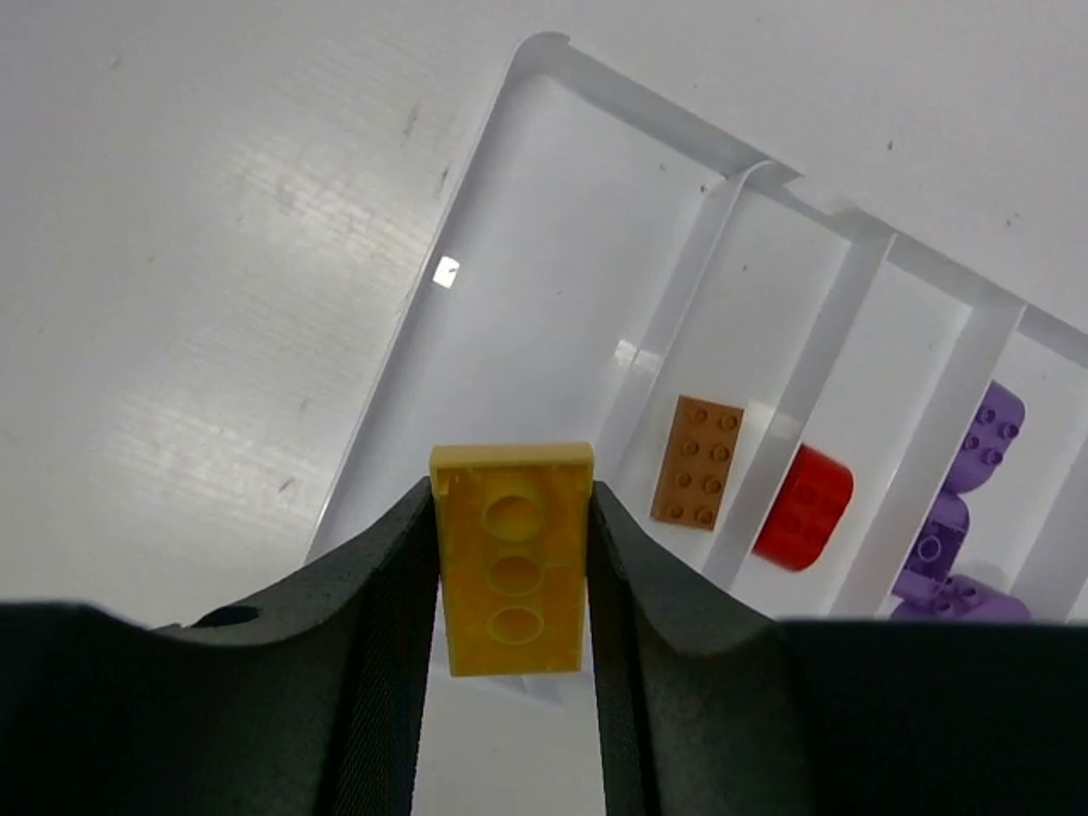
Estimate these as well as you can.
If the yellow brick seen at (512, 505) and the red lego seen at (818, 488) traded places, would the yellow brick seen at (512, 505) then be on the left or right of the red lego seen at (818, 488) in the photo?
Right
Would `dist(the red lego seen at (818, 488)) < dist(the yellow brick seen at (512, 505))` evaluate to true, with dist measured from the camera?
No
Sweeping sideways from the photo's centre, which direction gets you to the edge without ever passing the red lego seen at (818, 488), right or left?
Left
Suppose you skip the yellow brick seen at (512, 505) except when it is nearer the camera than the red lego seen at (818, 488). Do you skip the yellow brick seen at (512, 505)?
No
